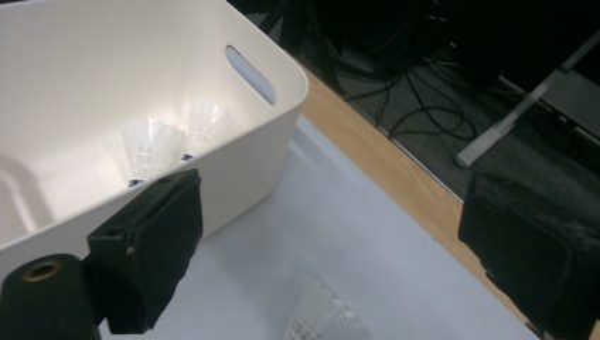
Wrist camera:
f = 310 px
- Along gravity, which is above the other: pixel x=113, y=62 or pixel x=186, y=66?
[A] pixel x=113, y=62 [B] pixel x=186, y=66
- [A]
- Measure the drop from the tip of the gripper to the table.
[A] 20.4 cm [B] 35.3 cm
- [A]
